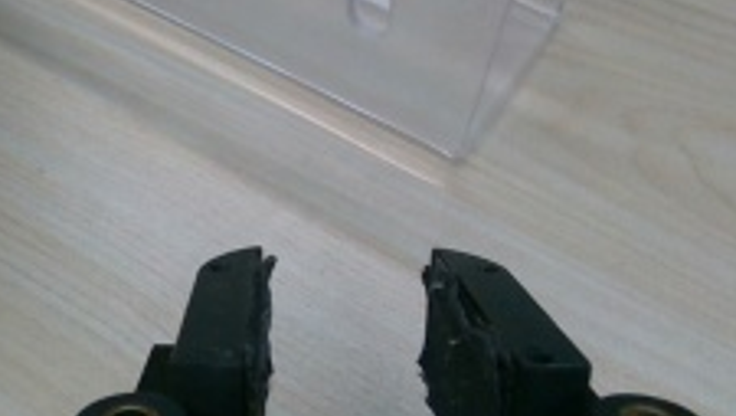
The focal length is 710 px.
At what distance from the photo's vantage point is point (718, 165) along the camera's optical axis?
188mm

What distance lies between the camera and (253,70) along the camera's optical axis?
189mm

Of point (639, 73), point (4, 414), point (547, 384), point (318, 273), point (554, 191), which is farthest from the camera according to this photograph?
point (639, 73)

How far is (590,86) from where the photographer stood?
0.655 feet

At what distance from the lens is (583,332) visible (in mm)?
156

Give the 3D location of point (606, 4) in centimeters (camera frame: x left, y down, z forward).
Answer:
(-6.8, -5.8, 22.0)

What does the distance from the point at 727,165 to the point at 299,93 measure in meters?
0.11

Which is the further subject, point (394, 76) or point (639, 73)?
point (639, 73)

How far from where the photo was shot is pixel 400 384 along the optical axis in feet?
0.47

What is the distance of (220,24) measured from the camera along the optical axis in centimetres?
18.6

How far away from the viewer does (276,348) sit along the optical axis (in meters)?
0.14

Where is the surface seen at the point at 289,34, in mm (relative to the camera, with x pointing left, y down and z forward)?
(20, -42, 175)

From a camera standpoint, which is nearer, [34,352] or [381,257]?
[34,352]

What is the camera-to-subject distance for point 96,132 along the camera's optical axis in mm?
173

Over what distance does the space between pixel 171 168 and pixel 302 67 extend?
0.04 meters

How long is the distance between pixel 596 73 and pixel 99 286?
0.14 metres

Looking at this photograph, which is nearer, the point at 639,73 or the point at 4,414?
the point at 4,414

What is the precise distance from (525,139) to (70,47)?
0.402 ft

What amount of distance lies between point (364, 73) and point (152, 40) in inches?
2.50

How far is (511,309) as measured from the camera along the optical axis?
0.08 m

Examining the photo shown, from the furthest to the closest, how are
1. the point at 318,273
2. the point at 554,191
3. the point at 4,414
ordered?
the point at 554,191 > the point at 318,273 > the point at 4,414

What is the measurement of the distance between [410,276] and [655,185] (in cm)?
6.7

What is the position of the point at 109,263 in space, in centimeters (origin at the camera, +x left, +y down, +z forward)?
(5.7, 1.2, 15.2)
